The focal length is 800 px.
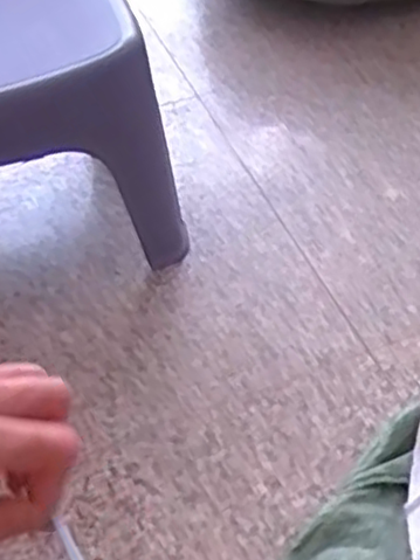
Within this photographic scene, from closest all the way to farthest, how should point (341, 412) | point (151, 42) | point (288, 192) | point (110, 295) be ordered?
1. point (341, 412)
2. point (110, 295)
3. point (288, 192)
4. point (151, 42)

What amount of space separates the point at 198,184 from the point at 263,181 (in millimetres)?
103

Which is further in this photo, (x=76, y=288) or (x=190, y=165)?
(x=190, y=165)

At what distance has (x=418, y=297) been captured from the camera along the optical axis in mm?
1083

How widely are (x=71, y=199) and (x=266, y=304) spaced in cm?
34.3

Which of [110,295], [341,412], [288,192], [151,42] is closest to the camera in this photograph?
[341,412]

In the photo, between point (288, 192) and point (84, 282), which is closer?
point (84, 282)

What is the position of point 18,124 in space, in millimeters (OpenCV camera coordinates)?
(-212, -172, 869)

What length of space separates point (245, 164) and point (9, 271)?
0.41 metres

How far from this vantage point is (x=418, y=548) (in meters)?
0.85

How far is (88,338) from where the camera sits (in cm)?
104.3

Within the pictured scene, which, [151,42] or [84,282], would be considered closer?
[84,282]

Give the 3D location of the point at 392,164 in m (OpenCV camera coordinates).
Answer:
(0.295, -0.187, 1.269)

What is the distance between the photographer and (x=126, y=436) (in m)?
0.94

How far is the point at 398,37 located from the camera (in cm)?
149.0

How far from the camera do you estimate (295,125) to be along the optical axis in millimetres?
1338

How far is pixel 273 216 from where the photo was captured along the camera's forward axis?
1.18 meters

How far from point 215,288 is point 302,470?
290 mm

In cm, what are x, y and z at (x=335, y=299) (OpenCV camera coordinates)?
(16.7, 2.6, 107.3)

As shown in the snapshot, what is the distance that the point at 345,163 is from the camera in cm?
126.3

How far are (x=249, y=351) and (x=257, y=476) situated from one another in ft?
0.57

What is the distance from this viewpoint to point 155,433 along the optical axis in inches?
37.18

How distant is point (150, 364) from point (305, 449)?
221 millimetres
